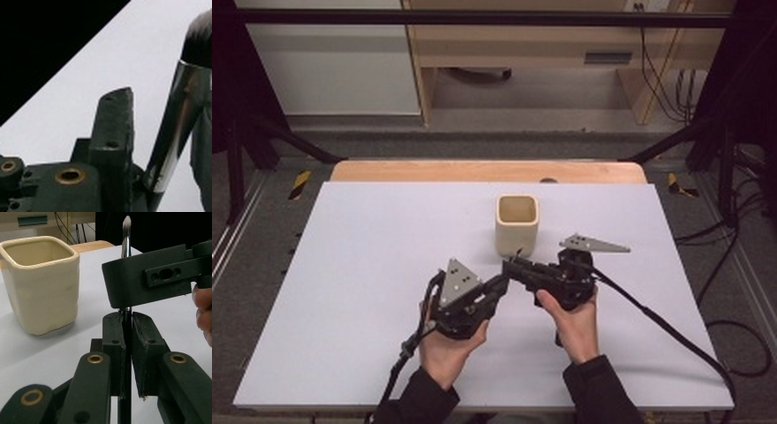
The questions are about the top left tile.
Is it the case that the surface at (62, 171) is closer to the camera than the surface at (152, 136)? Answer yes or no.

Yes

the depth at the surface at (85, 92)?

Estimated at 46.4 centimetres.

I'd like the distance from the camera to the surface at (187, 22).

Estimated at 44.7 centimetres.

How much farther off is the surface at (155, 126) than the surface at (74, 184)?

The surface at (155, 126) is 27.4 centimetres farther back.

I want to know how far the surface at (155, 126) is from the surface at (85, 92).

Straight line: 14.5 centimetres.

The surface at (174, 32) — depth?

44.9 centimetres.

